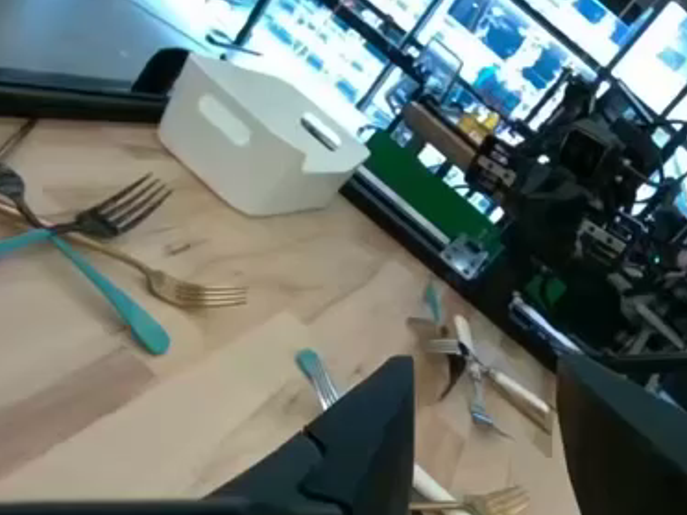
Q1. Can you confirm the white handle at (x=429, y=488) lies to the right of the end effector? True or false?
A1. False.

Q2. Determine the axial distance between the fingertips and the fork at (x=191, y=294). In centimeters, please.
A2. About 27 centimeters along the axis.

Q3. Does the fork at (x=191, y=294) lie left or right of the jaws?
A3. Left, no doubt.

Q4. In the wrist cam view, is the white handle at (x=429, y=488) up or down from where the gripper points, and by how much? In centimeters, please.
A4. I'd say 20 centimeters down.

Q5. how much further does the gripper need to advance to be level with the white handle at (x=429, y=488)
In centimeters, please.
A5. 22 centimeters or so.

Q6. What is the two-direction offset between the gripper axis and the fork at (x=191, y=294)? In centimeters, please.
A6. It's 17 centimeters left and 9 centimeters down in the gripper's frame.

